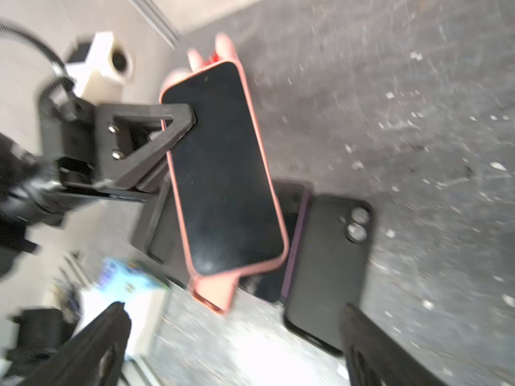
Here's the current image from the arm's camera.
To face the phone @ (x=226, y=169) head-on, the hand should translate 8 millimetres to the left and 21 millimetres up.
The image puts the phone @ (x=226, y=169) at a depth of 167 millimetres.
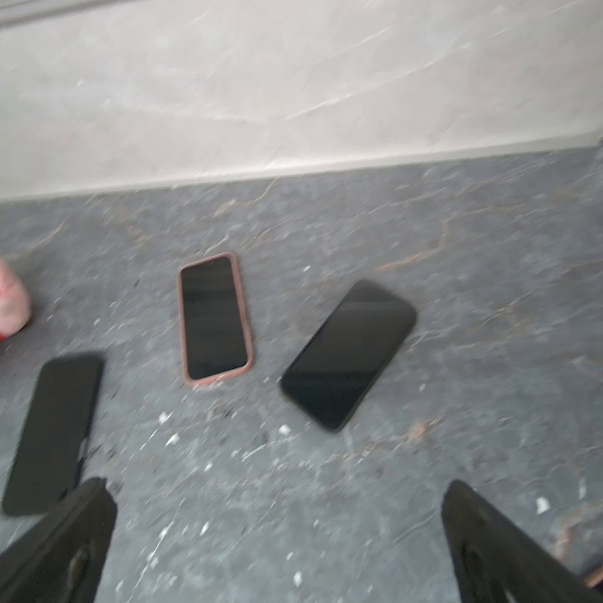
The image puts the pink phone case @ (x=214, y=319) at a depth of 385 millimetres.
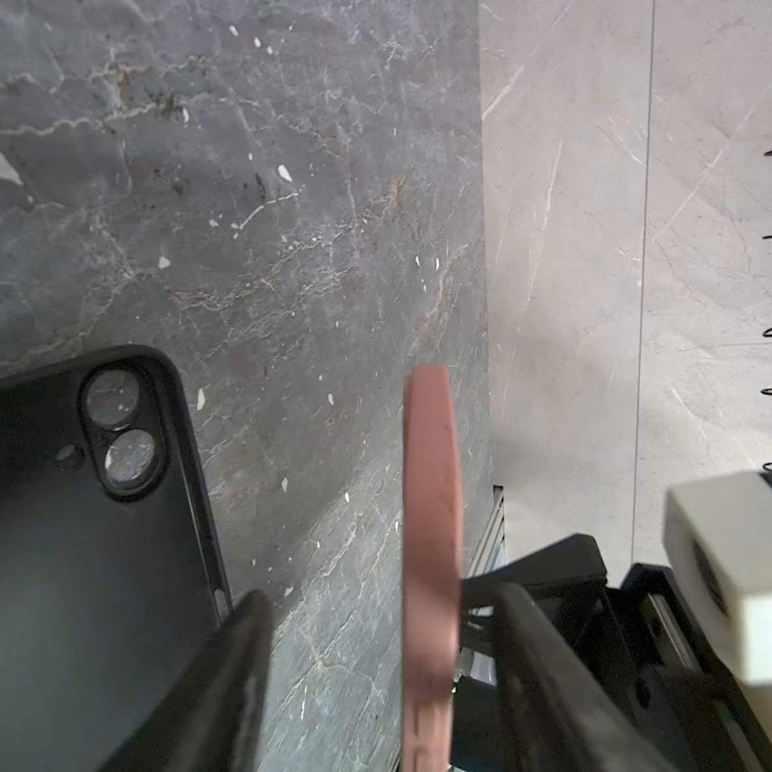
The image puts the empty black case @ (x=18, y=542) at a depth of 105 millimetres.
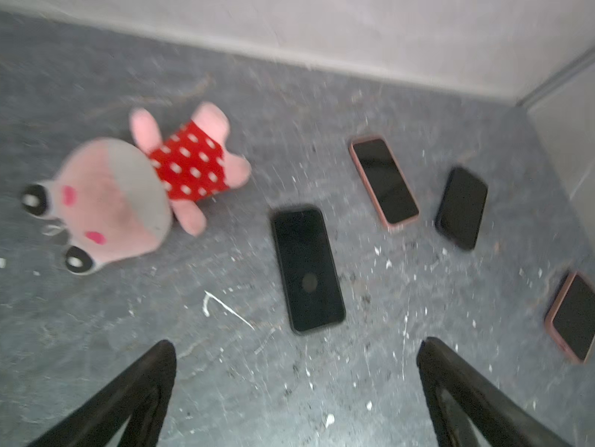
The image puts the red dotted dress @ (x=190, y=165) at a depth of 270 millimetres.
